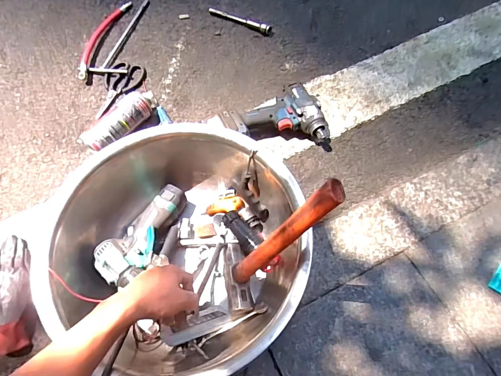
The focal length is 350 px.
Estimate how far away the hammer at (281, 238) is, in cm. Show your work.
Edges: (234, 283), (342, 183)
True size across the line of sight ≈ 21.3 cm
Apparent size = sqrt((342 - 234)^2 + (283 - 183)^2) = 147 px
Distance from the camera = focal length * true size / apparent size = 350 * 21.3 / 147 = 50.7 cm
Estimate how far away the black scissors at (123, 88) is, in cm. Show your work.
Edges: (95, 117), (146, 77)
True size across the line of sight ≈ 16.2 cm
Apparent size = sqrt((146 - 95)^2 + (117 - 77)^2) = 65 px
Distance from the camera = focal length * true size / apparent size = 350 * 16.2 / 65 = 87.2 cm
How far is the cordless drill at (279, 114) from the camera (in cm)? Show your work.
Edges: (206, 122), (332, 149)
True size across the line of sight ≈ 28.1 cm
Apparent size = sqrt((332 - 206)^2 + (149 - 122)^2) = 129 px
Distance from the camera = focal length * true size / apparent size = 350 * 28.1 / 129 = 76.2 cm
